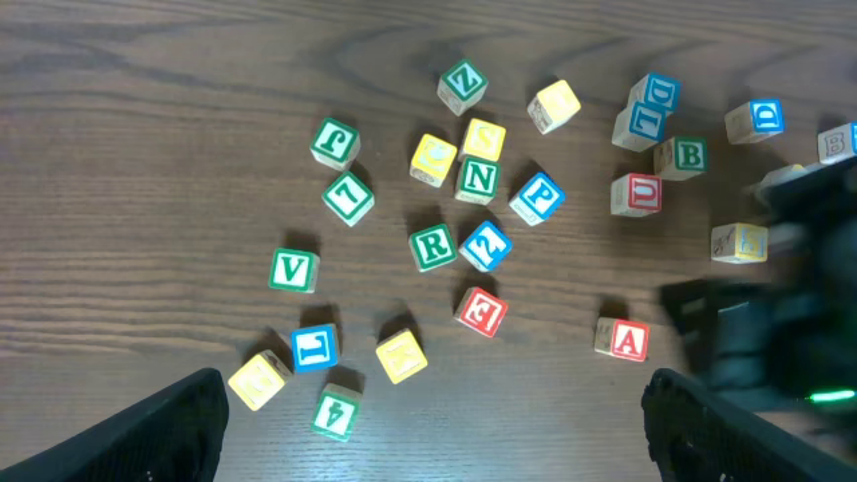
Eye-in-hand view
**Suppose wrapping paper unrolled sideways across the frame reached the yellow cube seen at [399, 354] first and the yellow-faced cube seen at [263, 375] second. Which edge, right or left, did it start at?**
right

**Hooking the yellow-faced cube seen at [263, 375] and towing it leftward across the picture would take it which way, toward the centre or away from the centre?**
away from the centre

